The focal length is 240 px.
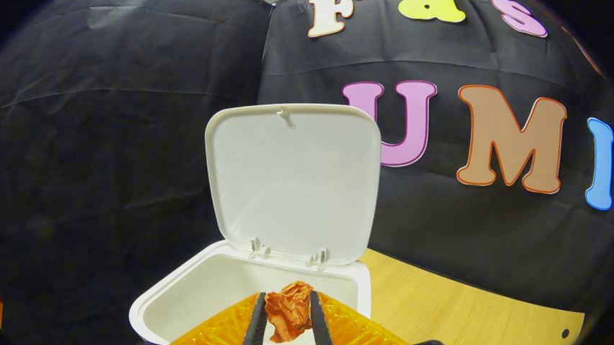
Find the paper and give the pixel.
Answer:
(289,309)

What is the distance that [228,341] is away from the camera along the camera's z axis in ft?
0.233

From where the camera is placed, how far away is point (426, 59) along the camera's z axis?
0.607m

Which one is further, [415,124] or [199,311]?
[415,124]

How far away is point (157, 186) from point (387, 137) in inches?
35.35

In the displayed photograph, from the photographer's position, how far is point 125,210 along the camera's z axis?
28.44 inches

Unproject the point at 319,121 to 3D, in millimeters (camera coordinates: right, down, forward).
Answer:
(13, -60, 236)

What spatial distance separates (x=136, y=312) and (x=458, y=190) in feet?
2.558

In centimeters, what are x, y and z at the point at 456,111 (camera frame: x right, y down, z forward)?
(44.5, -22.9, 58.2)

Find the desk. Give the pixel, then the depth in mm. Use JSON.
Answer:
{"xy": [445, 313], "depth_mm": 408}

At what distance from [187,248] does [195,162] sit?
448 millimetres

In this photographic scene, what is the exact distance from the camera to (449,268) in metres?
0.610

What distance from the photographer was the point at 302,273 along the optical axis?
270 millimetres

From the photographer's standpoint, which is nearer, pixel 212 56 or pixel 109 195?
pixel 109 195

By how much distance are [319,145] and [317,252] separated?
14.7 cm

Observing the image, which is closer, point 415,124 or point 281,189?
point 281,189

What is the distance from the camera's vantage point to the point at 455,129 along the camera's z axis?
1.950 feet

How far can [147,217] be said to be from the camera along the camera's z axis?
31.18 inches

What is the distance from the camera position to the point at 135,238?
74.3 cm
